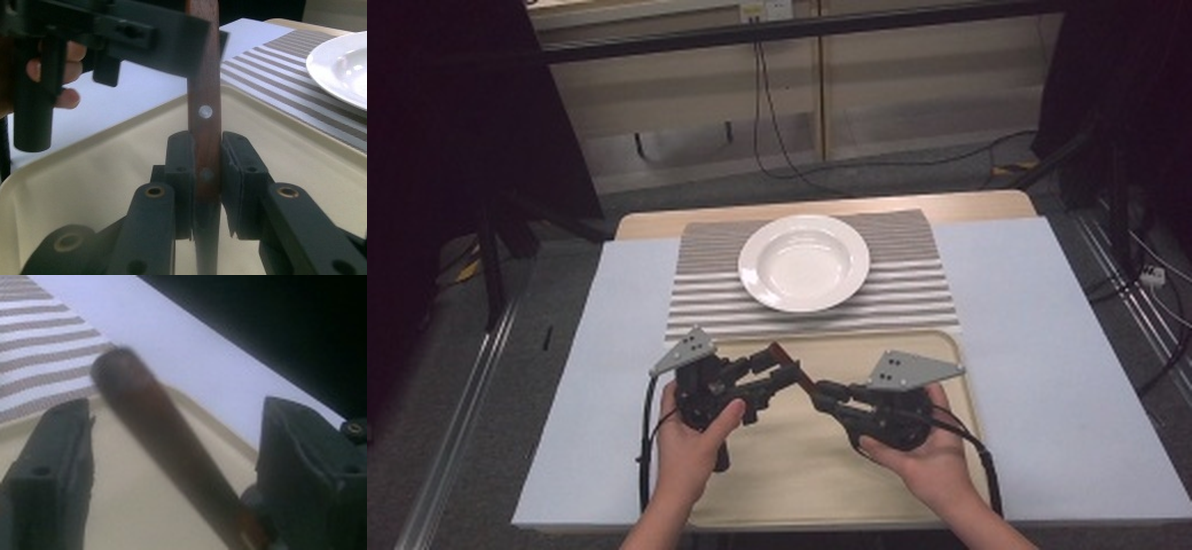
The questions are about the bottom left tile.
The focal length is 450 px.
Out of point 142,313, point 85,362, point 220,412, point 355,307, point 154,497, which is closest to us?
point 154,497

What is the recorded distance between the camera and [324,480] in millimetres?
76

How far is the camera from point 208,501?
109 mm

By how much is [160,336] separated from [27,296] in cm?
14.5

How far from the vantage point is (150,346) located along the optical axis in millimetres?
450

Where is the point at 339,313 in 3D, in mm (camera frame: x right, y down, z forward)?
(321, -209, 977)

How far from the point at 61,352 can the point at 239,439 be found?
158 mm

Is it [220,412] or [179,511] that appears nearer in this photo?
[179,511]

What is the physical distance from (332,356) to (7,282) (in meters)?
0.775

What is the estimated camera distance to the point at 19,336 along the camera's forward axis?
1.129 ft

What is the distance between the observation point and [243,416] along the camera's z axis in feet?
1.386

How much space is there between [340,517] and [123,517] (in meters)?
0.185

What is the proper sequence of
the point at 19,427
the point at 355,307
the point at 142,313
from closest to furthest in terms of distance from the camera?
the point at 19,427
the point at 142,313
the point at 355,307

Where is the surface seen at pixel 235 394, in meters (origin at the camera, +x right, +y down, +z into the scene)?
(0.049, -0.019, 0.452)

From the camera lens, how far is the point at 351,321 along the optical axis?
0.974m

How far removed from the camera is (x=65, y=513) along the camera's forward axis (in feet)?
0.240

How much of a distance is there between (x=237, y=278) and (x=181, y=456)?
985 mm

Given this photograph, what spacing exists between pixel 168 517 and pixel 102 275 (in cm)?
38.1

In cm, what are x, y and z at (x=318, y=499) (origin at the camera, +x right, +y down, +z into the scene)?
(2.2, 1.4, 7.8)

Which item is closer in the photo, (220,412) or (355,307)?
(220,412)

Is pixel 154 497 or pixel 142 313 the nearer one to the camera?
pixel 154 497

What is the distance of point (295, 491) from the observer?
0.085 m

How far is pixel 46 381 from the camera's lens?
0.314 metres
